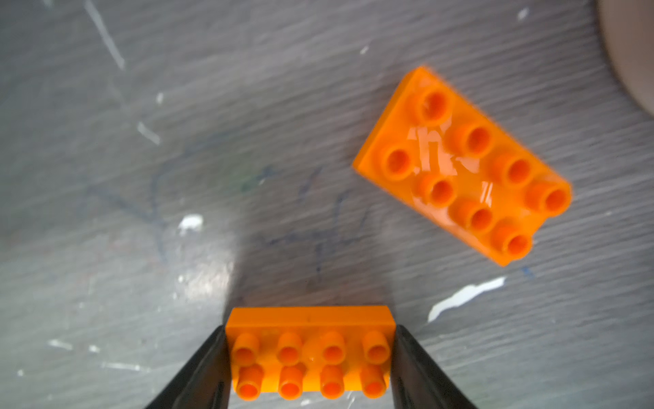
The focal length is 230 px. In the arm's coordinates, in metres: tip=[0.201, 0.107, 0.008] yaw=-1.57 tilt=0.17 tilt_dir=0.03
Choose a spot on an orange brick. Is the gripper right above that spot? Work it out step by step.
Orange brick: pixel (310, 318)
Where the gripper would land: (319, 336)
Gap right in the picture ≈ -0.004 m
Gap up in the picture ≈ 0.014 m
Picture right, in the arm's axes = (cos(yaw), sin(yaw)) = (cos(-1.57), sin(-1.57)) = (0.001, -1.000)
Picture up, in the arm's axes = (-sin(yaw), cos(yaw)) = (1.000, 0.001)
Move = gap right × picture right + gap up × picture up = -0.004 × (0.001, -1.000) + 0.014 × (1.000, 0.001) = (0.014, 0.004) m
Target = tip + move = (0.201, 0.107) + (0.014, 0.004) = (0.215, 0.111) m
Length of the move = √(0.014² + 0.004²) = 0.015 m
Lined up (within 0.02 m)? 0.015 < 0.02, so yes
